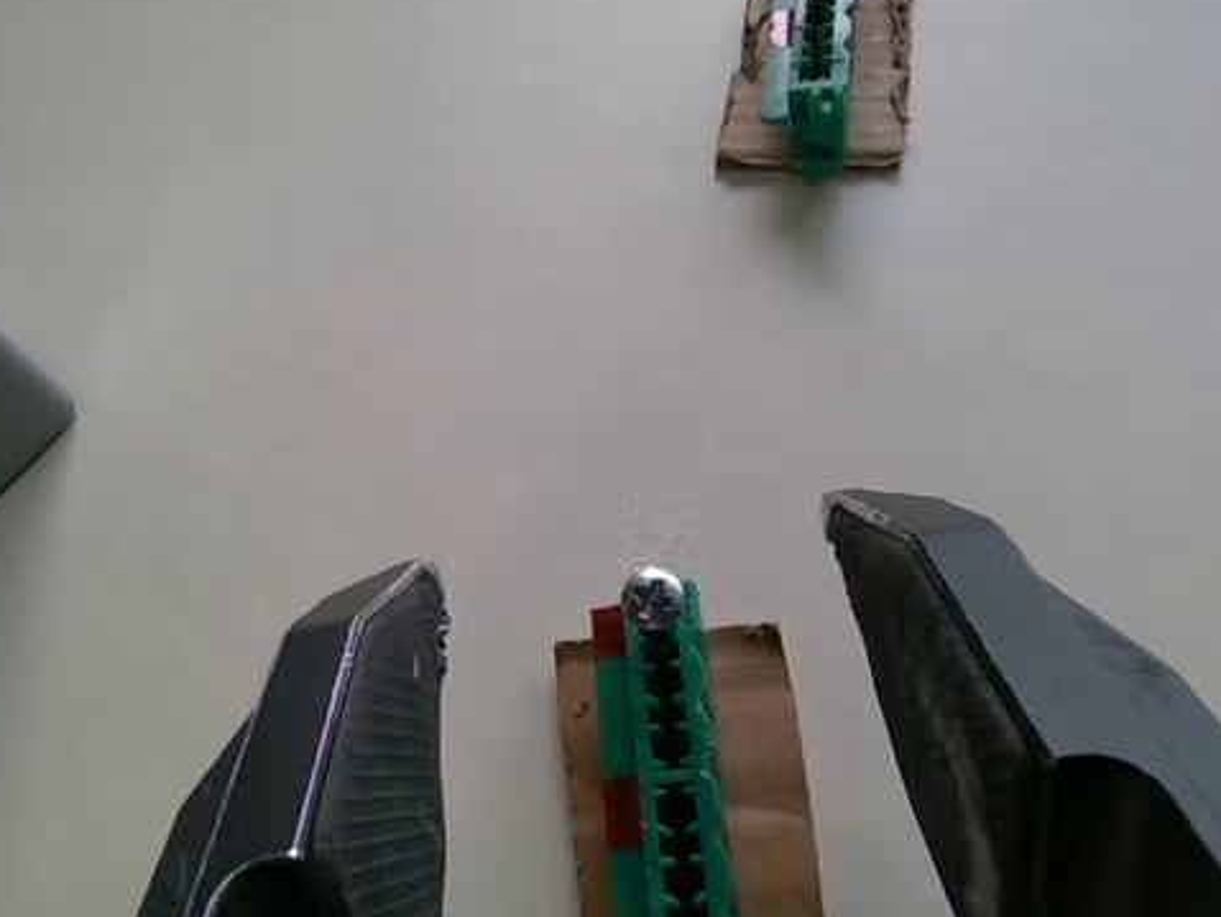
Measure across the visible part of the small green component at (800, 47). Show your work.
Real span ≈ 1.3 cm
Edge pixels: (770, 46), (851, 50)
Apparent span = √((851 − 770)² + (50 − 46)²) = 81 px
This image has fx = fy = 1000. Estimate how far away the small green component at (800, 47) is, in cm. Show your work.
Distance = focal length × real span / apparent span = 1000 × 1.3 / 81 = 16.0 cm
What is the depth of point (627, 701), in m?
0.12
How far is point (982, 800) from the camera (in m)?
0.07
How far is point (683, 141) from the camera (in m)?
0.18
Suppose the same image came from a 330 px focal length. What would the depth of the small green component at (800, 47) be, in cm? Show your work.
Distance = focal length × real span / apparent span = 330 × 1.3 / 81 = 5.3 cm
